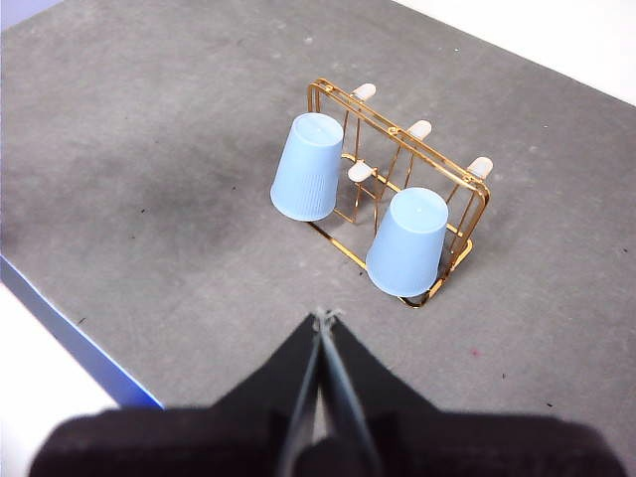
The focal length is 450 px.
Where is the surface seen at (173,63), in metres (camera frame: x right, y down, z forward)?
(-0.250, -0.286, 0.740)

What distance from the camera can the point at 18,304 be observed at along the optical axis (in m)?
0.520

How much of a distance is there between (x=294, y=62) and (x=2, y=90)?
45.8 cm

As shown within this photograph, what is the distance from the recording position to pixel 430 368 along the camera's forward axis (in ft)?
1.623

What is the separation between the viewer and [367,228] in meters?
0.587

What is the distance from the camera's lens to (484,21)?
77.5 centimetres

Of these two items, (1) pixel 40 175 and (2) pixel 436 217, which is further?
(1) pixel 40 175

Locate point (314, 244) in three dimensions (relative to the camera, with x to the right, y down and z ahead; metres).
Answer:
(-0.015, 0.010, 0.572)

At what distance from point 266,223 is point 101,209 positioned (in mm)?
216

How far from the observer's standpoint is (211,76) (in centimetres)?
72.7

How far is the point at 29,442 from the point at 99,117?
44.7cm

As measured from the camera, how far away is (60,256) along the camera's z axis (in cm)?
55.0

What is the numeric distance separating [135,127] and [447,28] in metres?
0.563

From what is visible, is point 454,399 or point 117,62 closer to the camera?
point 454,399

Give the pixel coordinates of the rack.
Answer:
(417, 149)

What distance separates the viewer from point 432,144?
66.5 centimetres

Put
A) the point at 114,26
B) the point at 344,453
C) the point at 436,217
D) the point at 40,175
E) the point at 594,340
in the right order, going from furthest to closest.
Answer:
the point at 114,26 → the point at 40,175 → the point at 594,340 → the point at 436,217 → the point at 344,453

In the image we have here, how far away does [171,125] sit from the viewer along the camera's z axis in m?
0.668
